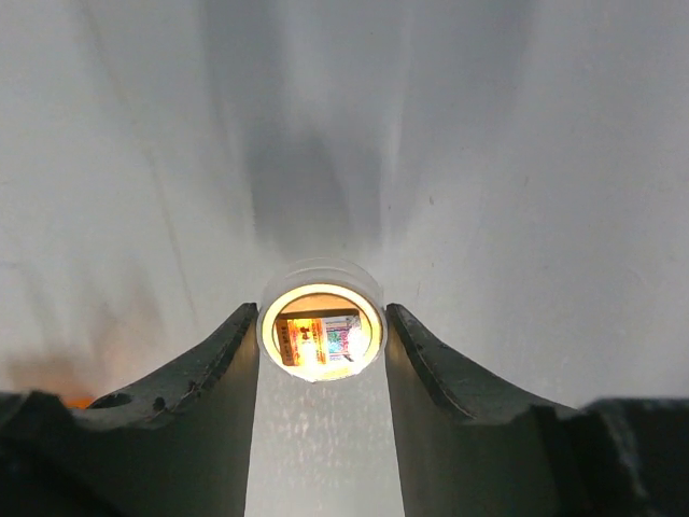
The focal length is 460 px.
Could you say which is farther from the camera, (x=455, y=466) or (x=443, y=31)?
(x=443, y=31)

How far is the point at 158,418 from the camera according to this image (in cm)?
6.0

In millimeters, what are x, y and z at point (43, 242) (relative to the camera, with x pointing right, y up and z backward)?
(-108, 6, -161)

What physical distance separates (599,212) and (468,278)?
48 millimetres

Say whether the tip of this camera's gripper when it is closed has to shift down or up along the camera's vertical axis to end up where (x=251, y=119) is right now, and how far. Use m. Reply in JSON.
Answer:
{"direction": "up", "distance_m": 0.061}

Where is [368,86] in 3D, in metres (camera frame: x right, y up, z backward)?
(0.007, 0.051, -0.139)

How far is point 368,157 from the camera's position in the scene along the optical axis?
5.87 inches

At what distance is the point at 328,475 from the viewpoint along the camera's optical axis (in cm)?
21.6

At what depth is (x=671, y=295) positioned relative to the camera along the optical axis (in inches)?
6.80

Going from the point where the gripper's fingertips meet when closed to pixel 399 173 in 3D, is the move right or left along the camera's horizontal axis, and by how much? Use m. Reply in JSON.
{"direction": "right", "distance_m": 0.025}

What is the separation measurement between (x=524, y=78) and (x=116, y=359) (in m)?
0.180

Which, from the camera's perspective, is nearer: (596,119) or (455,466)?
(455,466)

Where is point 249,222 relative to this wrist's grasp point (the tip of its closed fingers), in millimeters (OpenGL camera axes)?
(-26, 30, -9)

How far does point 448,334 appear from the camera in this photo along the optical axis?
0.180 metres

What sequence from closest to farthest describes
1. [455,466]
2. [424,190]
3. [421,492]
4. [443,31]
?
[455,466]
[421,492]
[443,31]
[424,190]

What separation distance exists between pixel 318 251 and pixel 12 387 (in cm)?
14.8

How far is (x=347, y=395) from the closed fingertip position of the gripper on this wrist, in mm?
60

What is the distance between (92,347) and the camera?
182 mm

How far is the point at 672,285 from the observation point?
0.171 meters

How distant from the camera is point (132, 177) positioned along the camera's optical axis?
0.151 metres

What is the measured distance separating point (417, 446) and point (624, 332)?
0.404 feet

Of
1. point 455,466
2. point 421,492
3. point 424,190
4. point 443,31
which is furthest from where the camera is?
point 424,190

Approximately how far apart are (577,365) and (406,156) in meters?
0.111

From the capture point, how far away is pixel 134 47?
133 mm

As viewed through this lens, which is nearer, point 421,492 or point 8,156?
point 421,492

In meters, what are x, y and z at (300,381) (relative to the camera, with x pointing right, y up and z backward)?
(-0.018, -0.051, -0.191)

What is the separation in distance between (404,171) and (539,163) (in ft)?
0.142
